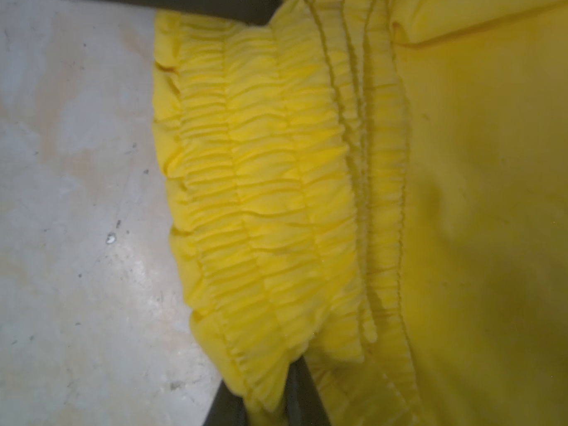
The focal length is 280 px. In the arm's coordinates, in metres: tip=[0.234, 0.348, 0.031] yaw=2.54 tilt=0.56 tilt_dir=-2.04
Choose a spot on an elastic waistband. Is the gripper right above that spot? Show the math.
Elastic waistband: pixel (261, 151)
Going straight down, the gripper lands at: (282, 357)
Gap right in the picture ≈ -0.005 m
Gap up in the picture ≈ 0.061 m
Picture right, in the arm's axes = (cos(yaw), sin(yaw)) = (cos(2.54), sin(2.54)) = (-0.824, 0.566)
Picture up, in the arm's axes = (-sin(yaw), cos(yaw)) = (-0.566, -0.824)
Move = gap right × picture right + gap up × picture up = -0.005 × (-0.824, 0.566) + 0.061 × (-0.566, -0.824) = (-0.030, -0.053) m
Target = tip + move = (0.234, 0.348) + (-0.030, -0.053) = (0.204, 0.295) m
Length of the move = √((-0.030)² + (-0.053)²) = 0.061 m
Lined up (within 0.02 m)? 0.061 ≥ 0.02, so no
